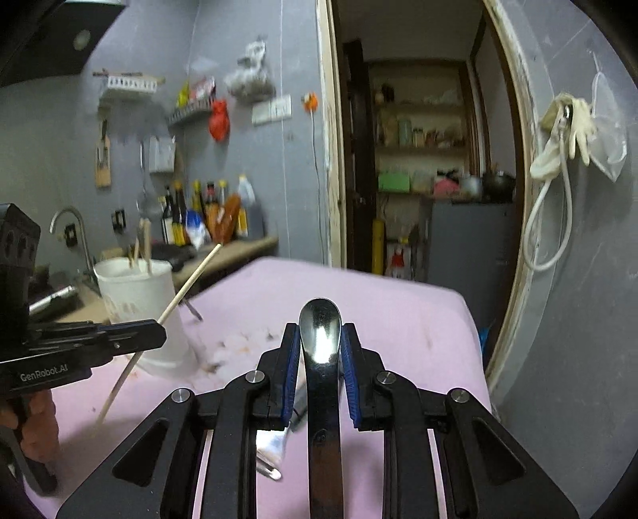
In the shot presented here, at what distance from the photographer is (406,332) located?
312mm

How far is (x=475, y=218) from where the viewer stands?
3.089ft

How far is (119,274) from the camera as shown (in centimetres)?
27.2

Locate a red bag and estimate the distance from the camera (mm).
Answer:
(219, 118), 811 mm

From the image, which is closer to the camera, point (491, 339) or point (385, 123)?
point (491, 339)

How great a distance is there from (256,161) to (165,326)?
0.812 meters

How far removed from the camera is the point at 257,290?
45.5 centimetres

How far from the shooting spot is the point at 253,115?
2.653 ft

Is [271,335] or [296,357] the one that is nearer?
[296,357]

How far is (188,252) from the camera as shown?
0.710m

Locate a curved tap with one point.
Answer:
(83, 237)

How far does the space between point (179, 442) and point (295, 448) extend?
0.157 metres

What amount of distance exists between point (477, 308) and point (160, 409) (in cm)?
134.0

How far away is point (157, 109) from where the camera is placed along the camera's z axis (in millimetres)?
783

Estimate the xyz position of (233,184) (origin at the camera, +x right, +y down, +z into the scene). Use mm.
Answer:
(-346, -346, 948)

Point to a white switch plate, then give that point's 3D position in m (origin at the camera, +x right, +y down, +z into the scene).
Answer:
(271, 110), at (-0.168, -0.588, 0.778)

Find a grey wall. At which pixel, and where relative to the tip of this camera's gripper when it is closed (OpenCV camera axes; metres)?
(259, 168), offset (-0.221, -0.419, 0.752)

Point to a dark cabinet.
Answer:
[467,240]

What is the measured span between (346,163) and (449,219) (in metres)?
0.540

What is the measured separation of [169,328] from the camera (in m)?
0.228

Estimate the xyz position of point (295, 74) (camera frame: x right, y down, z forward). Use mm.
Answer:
(-79, -714, 703)

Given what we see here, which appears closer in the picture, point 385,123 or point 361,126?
point 361,126

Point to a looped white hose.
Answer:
(550, 224)
